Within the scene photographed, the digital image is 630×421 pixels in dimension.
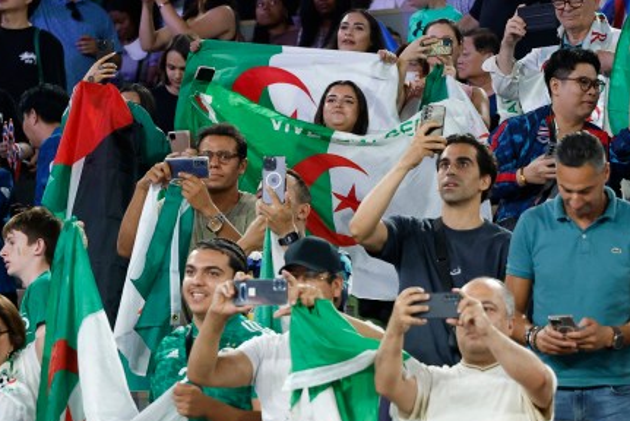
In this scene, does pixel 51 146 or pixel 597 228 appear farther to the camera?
pixel 51 146

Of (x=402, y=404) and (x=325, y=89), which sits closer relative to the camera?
(x=402, y=404)

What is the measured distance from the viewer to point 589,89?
17880mm

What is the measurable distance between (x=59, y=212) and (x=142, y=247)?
1.84 metres

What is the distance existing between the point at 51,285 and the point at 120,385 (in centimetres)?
69

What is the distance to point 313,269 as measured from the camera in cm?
1465

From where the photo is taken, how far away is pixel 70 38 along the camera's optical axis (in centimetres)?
2587

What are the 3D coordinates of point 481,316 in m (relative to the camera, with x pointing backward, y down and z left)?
(-13.36, 0.35, -0.55)

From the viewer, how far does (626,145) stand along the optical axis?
60.5 feet

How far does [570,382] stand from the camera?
1520 centimetres

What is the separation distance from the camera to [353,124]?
19823mm

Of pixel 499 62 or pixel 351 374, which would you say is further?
pixel 499 62

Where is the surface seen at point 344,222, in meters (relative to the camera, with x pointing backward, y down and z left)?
(-19.79, 0.06, -0.14)

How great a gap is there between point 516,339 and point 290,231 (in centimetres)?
146

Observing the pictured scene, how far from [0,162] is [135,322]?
4.07 meters

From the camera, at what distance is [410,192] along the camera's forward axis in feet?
65.4

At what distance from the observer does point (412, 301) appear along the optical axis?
13483 mm

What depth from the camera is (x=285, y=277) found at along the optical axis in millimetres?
14757

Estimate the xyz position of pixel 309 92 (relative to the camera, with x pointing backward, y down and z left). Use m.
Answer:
(-21.23, -0.61, 0.03)

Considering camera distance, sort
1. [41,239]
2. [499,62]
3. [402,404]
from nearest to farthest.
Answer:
[402,404] < [41,239] < [499,62]

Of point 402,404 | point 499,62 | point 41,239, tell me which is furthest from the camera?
point 499,62

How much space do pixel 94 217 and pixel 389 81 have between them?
2068mm

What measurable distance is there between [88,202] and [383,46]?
10.2 ft
